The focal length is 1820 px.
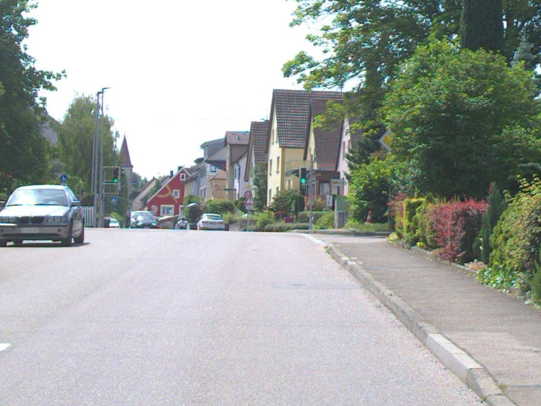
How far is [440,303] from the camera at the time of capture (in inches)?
811

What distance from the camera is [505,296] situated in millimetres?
21490

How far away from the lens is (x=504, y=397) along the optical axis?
39.7ft

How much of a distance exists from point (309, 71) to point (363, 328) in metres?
47.3

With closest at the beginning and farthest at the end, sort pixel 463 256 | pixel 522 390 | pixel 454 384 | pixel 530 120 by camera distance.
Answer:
1. pixel 522 390
2. pixel 454 384
3. pixel 463 256
4. pixel 530 120

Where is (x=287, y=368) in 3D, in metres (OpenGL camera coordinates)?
(0.13, -1.28, -14.24)

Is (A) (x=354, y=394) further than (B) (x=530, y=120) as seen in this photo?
No

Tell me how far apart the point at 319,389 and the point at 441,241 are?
19.0 m

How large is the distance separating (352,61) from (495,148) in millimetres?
25585

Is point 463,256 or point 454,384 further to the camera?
point 463,256

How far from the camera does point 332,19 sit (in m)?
65.5

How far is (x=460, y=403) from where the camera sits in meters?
12.2

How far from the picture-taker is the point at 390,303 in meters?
22.3

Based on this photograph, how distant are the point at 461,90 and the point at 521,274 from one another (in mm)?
16124

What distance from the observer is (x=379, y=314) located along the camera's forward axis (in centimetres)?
2038

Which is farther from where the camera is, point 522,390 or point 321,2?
point 321,2

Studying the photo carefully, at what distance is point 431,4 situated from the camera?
67558 millimetres

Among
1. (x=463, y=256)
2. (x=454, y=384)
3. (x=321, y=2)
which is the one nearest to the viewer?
(x=454, y=384)

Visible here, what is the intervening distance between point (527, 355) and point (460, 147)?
2387cm

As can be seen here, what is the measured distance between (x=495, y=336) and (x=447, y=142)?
2219cm

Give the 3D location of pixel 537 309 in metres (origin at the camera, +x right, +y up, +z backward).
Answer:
(2.83, -1.12, -19.33)

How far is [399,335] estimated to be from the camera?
57.6 ft

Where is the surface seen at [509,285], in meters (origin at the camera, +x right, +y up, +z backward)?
(2.95, -1.01, -22.33)
